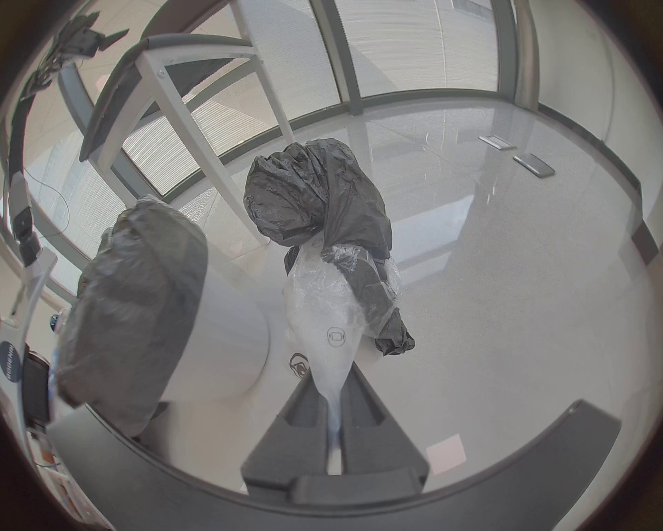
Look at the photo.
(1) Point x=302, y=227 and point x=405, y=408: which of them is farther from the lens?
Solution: point x=405, y=408
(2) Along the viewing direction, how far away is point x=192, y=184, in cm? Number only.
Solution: 91.9
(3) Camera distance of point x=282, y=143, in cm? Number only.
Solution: 79.8
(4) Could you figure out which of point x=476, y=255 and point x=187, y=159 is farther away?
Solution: point x=187, y=159
